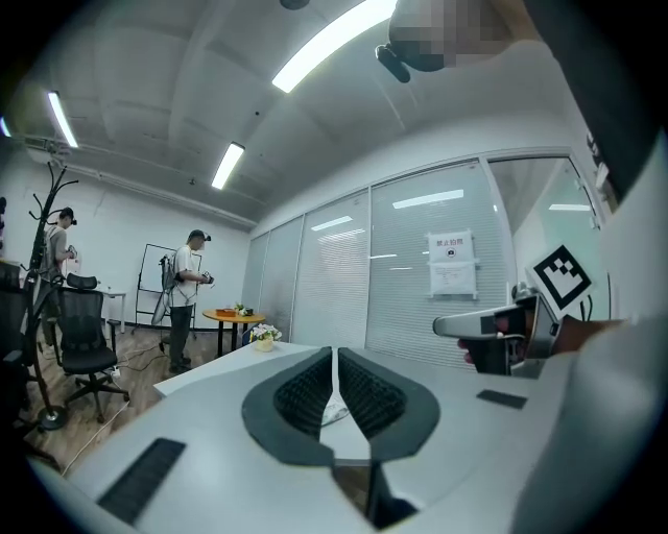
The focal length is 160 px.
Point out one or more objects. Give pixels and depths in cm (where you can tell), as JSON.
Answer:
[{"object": "thin slit", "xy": [335, 360]}, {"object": "pack", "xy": [332, 411], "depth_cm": 46.3}]

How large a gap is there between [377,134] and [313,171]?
1.25 meters

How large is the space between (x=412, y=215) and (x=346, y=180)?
1096 mm

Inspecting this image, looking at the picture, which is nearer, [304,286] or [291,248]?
[304,286]

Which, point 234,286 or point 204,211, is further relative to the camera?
point 234,286

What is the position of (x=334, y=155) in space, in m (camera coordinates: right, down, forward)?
(-0.002, -1.816, 2.229)

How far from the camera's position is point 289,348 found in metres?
1.18

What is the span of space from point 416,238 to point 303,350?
1.32 meters

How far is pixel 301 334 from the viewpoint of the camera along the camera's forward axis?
1.98 metres

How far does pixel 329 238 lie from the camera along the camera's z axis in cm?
193.2

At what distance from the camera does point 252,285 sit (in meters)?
3.40

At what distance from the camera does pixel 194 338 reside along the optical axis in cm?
261.8

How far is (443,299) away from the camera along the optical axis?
3.354 feet

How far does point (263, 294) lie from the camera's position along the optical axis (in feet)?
9.51

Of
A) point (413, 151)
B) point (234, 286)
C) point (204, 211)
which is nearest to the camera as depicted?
point (413, 151)

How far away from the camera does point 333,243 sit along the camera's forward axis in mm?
1862

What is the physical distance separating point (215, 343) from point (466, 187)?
180.02 inches

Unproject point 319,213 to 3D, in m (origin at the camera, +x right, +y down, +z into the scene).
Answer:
(-0.207, -0.775, 2.146)
